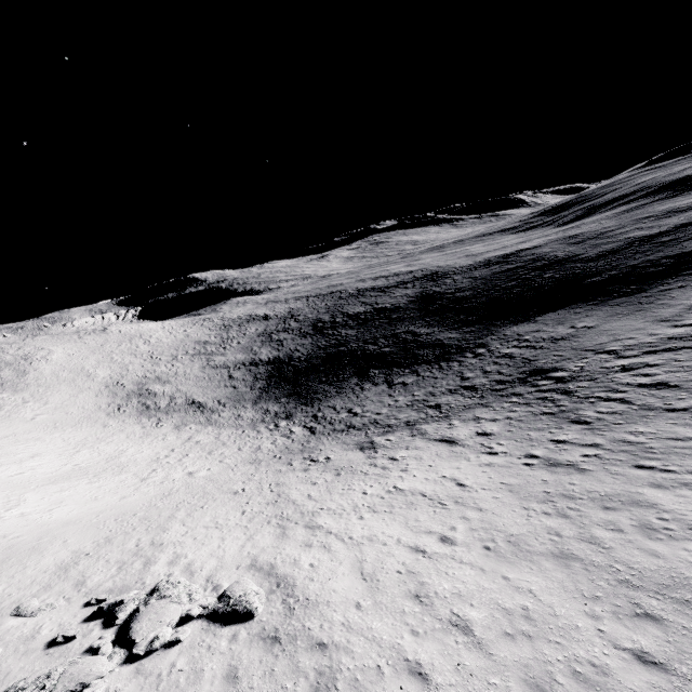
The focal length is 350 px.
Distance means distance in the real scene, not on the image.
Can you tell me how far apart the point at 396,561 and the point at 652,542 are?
676cm

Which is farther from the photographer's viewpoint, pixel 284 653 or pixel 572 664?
pixel 284 653

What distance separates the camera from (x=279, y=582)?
36.0ft

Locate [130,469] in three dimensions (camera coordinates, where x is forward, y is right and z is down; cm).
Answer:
(2847, -1775, 1019)

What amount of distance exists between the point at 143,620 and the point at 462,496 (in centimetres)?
1129

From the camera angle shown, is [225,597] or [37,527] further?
[37,527]

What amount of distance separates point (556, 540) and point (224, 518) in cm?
1490

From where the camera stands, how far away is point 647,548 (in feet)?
28.4

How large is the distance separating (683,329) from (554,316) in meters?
14.8

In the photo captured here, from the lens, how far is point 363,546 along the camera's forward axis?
1209 centimetres

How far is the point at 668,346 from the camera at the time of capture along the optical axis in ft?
70.9

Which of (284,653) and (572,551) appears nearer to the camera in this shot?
(284,653)

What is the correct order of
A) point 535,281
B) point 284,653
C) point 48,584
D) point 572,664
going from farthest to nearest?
point 535,281
point 48,584
point 284,653
point 572,664

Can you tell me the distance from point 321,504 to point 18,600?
11.3 metres

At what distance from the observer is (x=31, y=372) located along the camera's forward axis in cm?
5397

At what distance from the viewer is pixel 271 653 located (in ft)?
26.6

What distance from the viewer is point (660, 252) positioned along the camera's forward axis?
40.1 meters

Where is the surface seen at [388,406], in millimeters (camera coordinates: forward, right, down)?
(32344, 3992, 5610)

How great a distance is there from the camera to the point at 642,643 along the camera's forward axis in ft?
21.2

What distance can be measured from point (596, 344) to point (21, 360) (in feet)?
259

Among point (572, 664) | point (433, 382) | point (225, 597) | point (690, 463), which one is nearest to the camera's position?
point (572, 664)

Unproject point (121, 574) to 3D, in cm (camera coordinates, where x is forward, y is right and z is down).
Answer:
(1323, -858, 874)

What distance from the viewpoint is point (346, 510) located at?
50.8 ft
